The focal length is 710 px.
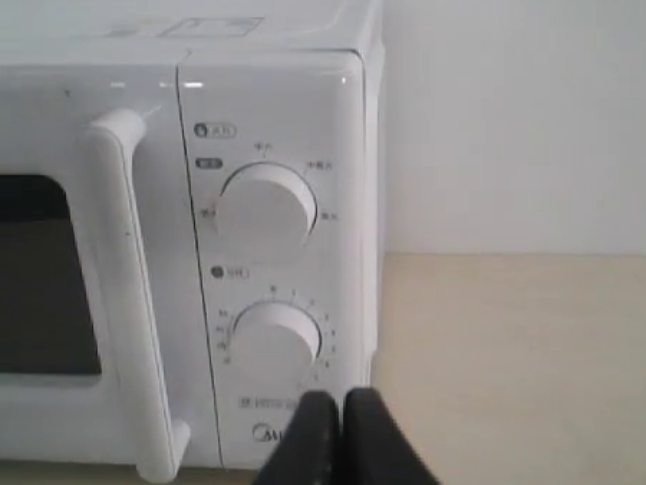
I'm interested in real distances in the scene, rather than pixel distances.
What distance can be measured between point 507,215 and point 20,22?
1.505ft

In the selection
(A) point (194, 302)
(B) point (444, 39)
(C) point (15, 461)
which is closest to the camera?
(A) point (194, 302)

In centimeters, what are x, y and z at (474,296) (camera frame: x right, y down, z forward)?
(13.8, 4.9, 63.9)

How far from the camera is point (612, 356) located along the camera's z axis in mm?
545

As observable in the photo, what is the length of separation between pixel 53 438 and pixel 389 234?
0.39 metres

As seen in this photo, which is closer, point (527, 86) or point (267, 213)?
point (267, 213)

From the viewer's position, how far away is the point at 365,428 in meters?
0.10

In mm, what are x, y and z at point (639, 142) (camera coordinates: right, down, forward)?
(290, -91, 646)

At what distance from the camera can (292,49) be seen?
0.34 meters

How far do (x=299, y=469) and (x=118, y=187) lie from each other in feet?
0.78

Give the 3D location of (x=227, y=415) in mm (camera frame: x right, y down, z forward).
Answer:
(-53, 97, 397)

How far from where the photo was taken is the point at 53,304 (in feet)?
1.27

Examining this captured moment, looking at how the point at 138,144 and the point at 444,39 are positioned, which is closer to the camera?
the point at 138,144

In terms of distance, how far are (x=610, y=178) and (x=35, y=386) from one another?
52.5 cm

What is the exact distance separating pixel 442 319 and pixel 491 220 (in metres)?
0.14

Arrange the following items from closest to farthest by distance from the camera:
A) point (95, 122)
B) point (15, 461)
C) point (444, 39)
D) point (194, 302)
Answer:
point (95, 122), point (194, 302), point (15, 461), point (444, 39)

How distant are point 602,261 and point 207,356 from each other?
0.47 meters

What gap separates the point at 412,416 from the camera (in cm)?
48.3

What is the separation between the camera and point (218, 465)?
41.6 centimetres

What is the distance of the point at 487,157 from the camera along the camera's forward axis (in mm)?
668

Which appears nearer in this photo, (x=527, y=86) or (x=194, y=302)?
(x=194, y=302)

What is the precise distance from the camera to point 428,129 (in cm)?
66.2

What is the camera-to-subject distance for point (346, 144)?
0.32m
